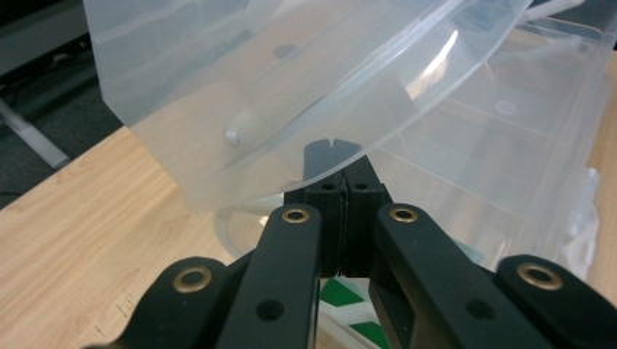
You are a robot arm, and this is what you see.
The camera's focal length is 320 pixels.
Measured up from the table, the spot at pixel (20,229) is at 0 in.
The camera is 11 in above the table.
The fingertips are 7 in off the table.
